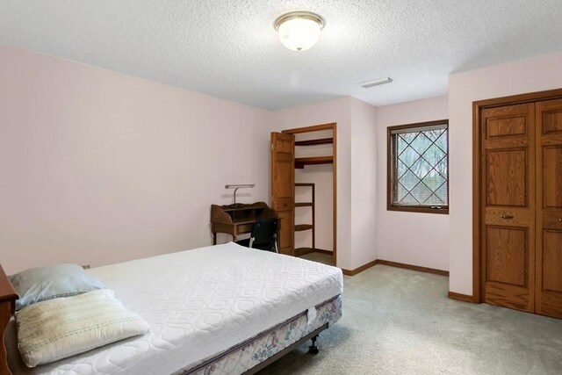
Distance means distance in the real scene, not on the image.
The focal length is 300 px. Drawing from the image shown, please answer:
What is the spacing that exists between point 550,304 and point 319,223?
3.11 meters

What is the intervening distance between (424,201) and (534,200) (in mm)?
1495

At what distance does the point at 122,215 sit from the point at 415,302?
315 cm

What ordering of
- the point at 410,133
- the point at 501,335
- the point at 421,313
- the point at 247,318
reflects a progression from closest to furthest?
the point at 247,318
the point at 501,335
the point at 421,313
the point at 410,133

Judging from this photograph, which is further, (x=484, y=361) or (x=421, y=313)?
(x=421, y=313)

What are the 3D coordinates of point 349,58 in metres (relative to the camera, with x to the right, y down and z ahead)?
(0.63, -1.19, 2.79)

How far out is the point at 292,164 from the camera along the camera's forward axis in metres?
4.71

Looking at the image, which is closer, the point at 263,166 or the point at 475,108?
the point at 475,108

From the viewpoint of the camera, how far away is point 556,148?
2.69m

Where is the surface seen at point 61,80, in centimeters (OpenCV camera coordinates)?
(-200, -98, 277)

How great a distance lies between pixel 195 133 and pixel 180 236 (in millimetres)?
1281

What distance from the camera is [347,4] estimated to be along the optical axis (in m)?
1.95

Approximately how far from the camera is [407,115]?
429 centimetres

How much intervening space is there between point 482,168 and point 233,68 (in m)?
2.70

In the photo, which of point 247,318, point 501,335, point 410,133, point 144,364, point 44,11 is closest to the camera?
point 144,364

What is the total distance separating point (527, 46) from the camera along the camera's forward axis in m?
2.53

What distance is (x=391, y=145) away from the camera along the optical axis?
4484 millimetres

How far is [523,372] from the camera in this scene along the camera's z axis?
6.35 feet

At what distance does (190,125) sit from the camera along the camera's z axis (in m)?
3.74

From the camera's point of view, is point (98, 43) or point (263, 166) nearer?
point (98, 43)

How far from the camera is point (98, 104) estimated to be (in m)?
2.99

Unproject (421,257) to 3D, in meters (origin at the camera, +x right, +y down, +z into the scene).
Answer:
(1.94, 0.98, 4.21)

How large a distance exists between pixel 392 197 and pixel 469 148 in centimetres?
155
